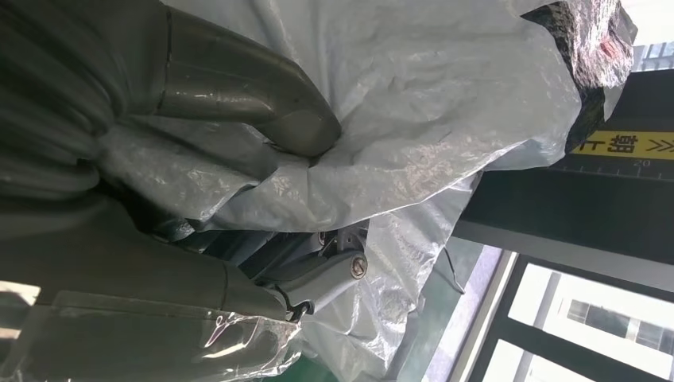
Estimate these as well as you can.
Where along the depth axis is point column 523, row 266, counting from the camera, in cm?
About 248.4 cm.

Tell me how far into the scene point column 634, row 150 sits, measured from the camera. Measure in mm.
About 210 mm.

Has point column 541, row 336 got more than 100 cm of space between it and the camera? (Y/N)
Y.

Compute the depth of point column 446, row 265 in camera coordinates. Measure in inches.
About 20.2 in.

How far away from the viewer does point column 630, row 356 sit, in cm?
About 186.2 cm.

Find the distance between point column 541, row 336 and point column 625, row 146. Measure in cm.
About 240.5 cm.

